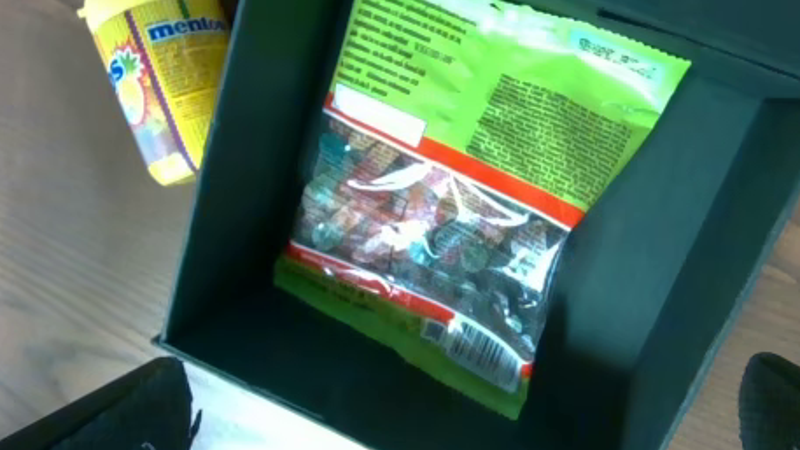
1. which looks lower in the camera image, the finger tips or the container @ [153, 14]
the finger tips
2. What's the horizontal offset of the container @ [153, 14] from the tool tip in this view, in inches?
left by 5
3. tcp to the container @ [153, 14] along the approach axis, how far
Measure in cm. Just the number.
17
